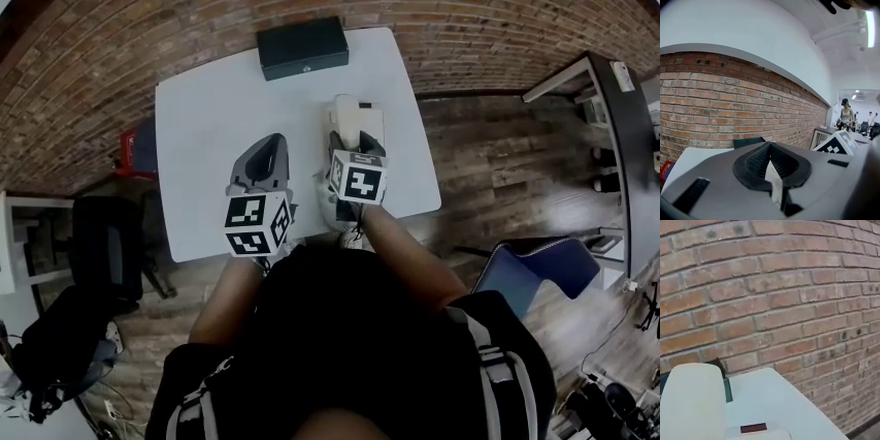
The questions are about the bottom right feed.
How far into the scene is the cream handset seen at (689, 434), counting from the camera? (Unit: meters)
0.063m
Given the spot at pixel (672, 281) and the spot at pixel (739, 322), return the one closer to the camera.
the spot at pixel (672, 281)
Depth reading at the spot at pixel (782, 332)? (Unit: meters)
0.581m
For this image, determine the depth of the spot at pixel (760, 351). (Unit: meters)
0.550m
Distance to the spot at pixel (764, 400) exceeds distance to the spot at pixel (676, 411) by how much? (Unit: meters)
0.312m
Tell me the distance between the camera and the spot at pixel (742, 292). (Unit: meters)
0.492m
